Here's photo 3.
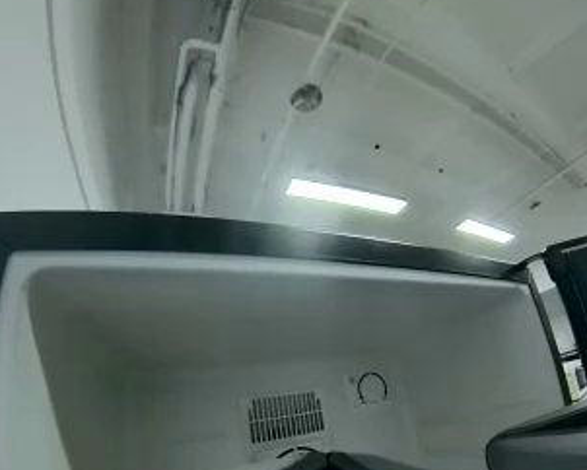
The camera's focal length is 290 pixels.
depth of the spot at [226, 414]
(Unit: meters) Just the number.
0.26
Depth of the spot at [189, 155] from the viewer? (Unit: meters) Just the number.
2.05
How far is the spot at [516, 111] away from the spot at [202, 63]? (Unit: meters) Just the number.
2.97
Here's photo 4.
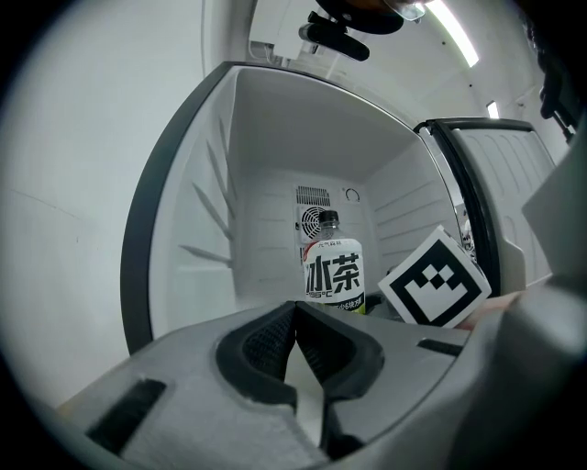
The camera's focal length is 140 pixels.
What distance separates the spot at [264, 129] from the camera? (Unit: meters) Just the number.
0.21
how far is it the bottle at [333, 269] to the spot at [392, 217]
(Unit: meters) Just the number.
0.26
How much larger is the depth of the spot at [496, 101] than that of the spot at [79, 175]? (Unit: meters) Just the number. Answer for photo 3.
1.29
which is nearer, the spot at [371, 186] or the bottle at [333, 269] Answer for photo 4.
bottle at [333, 269]
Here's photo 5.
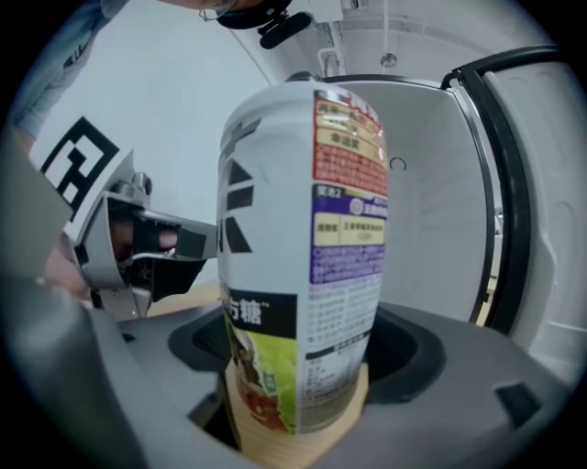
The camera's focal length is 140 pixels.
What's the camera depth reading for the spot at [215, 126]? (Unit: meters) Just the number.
0.53
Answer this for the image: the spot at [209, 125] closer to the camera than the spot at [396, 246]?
No.
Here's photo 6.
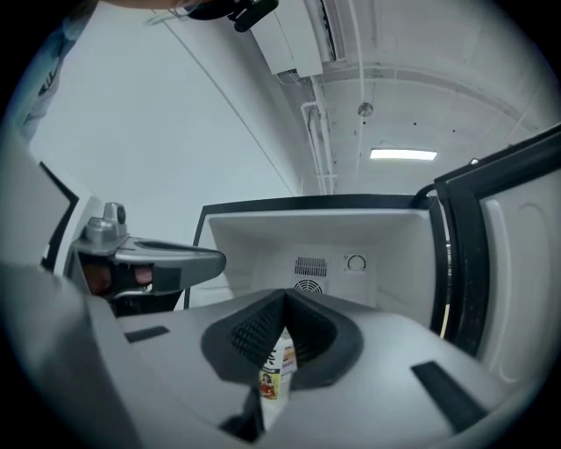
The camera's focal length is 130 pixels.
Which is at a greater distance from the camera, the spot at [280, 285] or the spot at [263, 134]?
spot at [263, 134]
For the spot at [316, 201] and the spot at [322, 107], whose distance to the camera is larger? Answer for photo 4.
spot at [316, 201]
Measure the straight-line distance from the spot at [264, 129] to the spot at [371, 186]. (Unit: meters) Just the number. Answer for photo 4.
0.31
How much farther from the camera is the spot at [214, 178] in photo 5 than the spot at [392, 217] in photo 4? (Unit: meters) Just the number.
0.28
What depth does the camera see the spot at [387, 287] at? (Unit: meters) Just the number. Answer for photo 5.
0.31
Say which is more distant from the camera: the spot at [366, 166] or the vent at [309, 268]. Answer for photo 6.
spot at [366, 166]
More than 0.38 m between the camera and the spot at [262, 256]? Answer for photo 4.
No.
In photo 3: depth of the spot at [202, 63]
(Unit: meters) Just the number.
1.57
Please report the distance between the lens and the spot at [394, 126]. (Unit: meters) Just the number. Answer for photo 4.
0.19
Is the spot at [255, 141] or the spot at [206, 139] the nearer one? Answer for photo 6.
spot at [206, 139]
